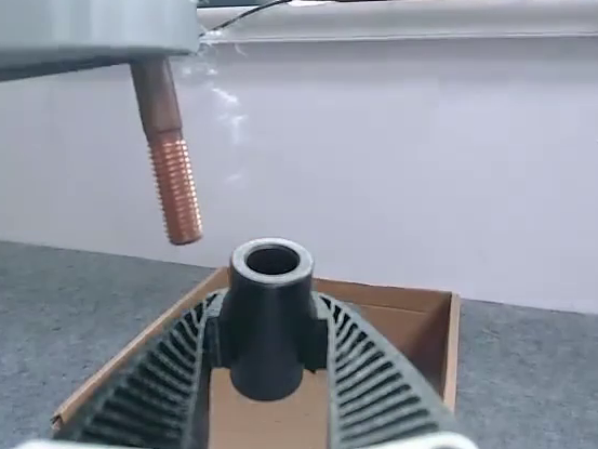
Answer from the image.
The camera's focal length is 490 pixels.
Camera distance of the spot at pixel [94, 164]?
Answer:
566 mm
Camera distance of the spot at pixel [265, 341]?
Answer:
113 mm
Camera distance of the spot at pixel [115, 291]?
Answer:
524 mm
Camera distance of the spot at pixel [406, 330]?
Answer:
372 mm
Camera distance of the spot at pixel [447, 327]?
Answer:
350 mm
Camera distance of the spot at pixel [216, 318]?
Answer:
116 mm
